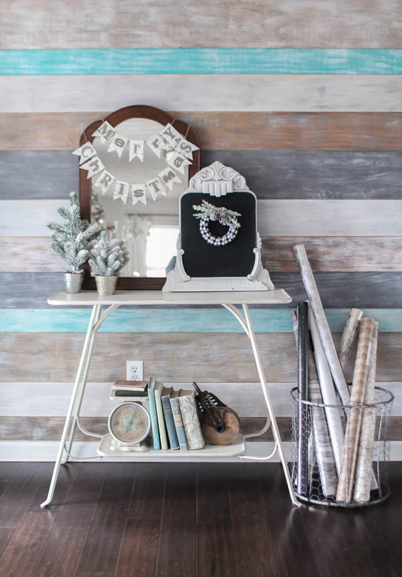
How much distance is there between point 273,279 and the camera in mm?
2299

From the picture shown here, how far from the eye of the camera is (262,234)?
2273mm

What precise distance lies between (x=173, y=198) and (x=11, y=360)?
1027mm

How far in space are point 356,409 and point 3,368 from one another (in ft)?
5.02

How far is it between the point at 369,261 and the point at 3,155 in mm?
1659

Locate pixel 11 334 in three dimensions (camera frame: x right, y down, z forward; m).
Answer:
(-0.85, 0.20, 2.33)

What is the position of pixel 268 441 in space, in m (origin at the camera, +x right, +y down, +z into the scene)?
(0.30, 0.69, 2.35)

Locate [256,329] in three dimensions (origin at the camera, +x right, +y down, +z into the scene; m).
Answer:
(0.25, 0.18, 2.33)

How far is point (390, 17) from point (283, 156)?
72cm

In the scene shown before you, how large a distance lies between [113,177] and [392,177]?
1.20m

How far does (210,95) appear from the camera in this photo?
2.22 m

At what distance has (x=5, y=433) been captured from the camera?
2.36 metres

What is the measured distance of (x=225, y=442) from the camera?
6.74 ft

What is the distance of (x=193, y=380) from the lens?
235cm

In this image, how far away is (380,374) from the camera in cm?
235

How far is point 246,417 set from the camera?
234 centimetres

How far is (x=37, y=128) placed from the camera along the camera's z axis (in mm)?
2230

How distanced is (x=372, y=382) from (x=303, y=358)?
311 millimetres
